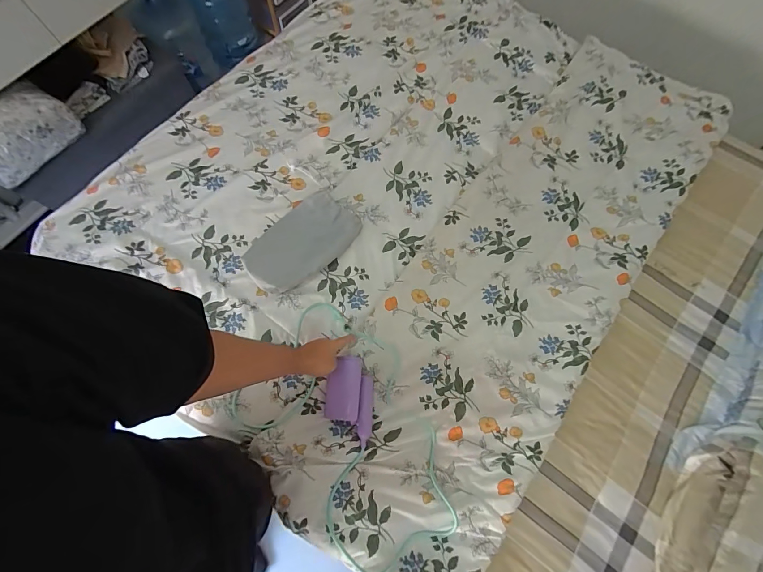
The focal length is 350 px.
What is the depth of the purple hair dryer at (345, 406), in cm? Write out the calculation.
Edge pixels: (362, 360), (358, 438)
Actual size: about 17.4 cm
Size in the image = sqrt((362 - 358)^2 + (438 - 360)^2) = 78 px
Distance from the camera = focal length * actual size / size in the image = 350 * 17.4 / 78 = 78.1 cm
